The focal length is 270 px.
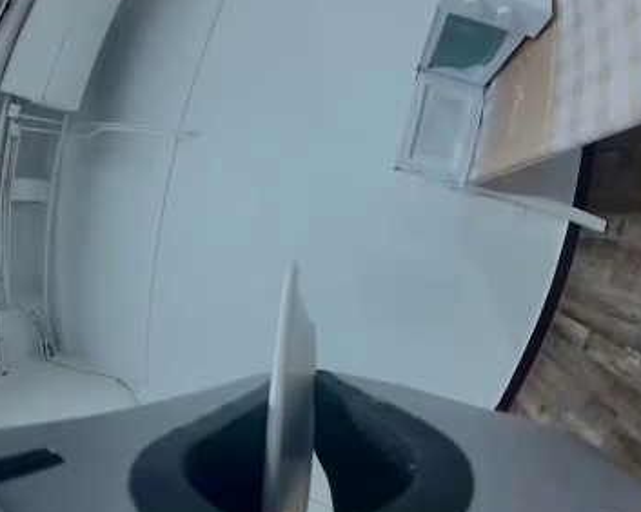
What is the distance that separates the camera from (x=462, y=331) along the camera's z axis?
47.59 inches

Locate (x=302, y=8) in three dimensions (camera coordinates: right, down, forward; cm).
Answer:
(-8.1, -129.7, 111.9)

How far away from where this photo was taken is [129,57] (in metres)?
1.314

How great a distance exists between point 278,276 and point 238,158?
62.4 centimetres

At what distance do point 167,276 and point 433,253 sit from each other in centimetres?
140.9

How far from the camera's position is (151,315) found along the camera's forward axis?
1498 millimetres

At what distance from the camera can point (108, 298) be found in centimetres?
155.1

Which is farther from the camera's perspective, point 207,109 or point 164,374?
point 164,374

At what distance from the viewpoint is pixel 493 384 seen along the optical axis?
3.984 ft

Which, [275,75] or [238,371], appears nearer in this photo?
[275,75]

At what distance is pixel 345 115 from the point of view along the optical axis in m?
1.171

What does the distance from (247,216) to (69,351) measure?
191.6 cm

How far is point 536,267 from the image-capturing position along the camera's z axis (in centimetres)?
111.0

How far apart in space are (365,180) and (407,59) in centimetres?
63.1

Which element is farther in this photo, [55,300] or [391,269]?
[55,300]

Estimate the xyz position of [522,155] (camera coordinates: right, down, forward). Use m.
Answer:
(0.456, -0.220, 0.517)

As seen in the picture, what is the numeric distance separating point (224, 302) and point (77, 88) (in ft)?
5.256

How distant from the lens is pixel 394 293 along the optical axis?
4.069 ft

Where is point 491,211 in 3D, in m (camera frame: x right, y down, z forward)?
(0.770, -0.192, 1.118)

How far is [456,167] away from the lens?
83.7cm

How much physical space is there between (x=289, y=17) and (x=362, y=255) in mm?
1296
